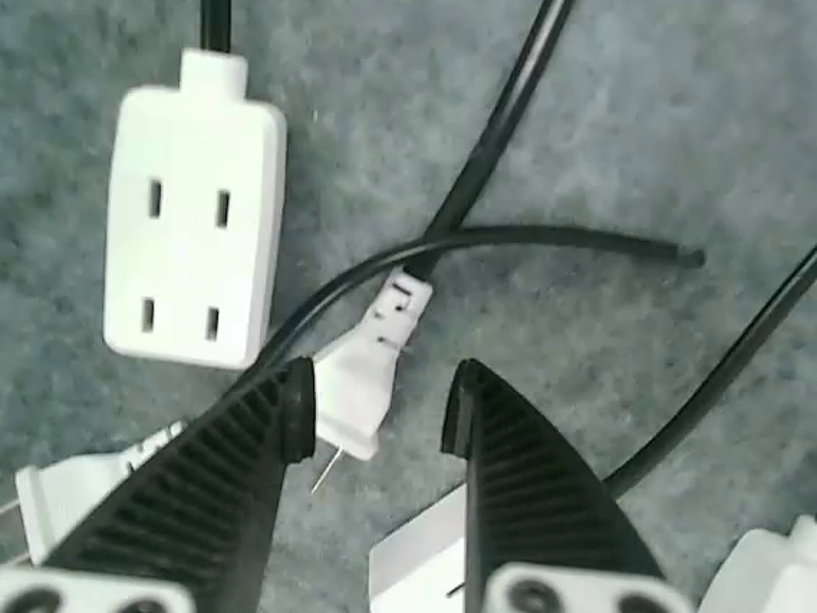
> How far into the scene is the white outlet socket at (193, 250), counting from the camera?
12.0 cm
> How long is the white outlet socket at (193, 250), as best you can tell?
5.7 cm
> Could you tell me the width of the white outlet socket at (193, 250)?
3.1 cm
